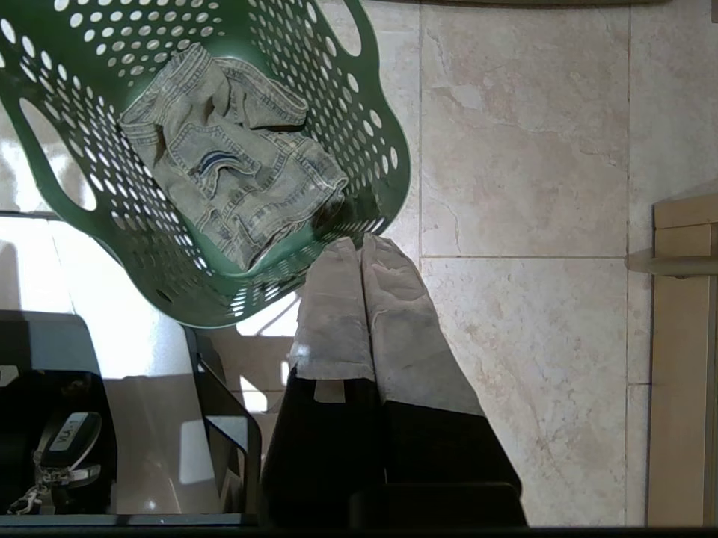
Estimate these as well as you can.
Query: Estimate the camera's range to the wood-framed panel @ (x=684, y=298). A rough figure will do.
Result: 773 mm
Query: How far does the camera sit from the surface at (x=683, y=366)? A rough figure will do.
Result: 776 mm
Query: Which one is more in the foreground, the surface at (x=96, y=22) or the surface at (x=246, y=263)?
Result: The surface at (x=96, y=22)
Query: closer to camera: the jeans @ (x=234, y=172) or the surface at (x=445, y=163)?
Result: The jeans @ (x=234, y=172)
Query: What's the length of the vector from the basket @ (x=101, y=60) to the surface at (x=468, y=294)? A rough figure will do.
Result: 629 mm
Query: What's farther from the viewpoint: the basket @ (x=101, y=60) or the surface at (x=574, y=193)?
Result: The surface at (x=574, y=193)
